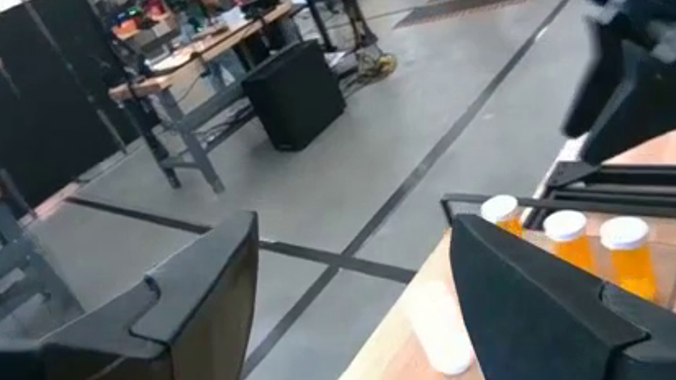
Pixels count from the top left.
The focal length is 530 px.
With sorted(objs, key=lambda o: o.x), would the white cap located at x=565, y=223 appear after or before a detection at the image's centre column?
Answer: after
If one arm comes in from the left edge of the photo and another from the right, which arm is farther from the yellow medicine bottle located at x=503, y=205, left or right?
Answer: left
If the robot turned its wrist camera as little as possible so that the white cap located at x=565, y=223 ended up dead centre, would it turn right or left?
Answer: right
